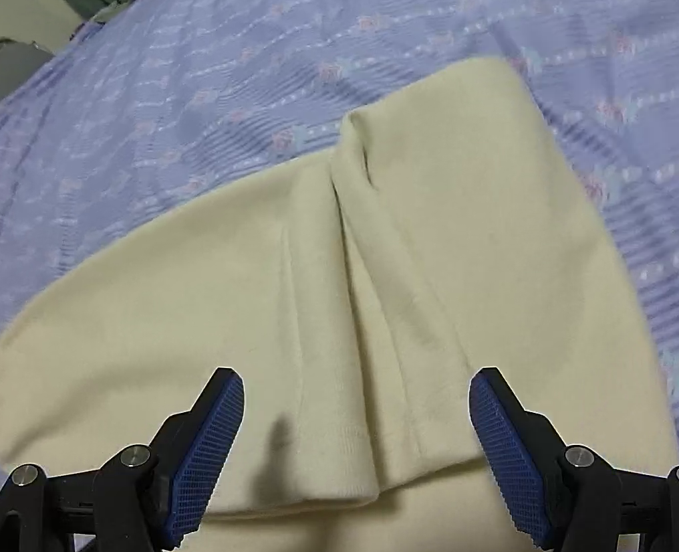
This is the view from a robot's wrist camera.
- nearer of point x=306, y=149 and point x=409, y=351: point x=409, y=351
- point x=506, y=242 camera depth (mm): 168
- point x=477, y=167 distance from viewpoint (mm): 182
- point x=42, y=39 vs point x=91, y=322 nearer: point x=91, y=322
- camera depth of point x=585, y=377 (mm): 143
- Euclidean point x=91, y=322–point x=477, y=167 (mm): 317
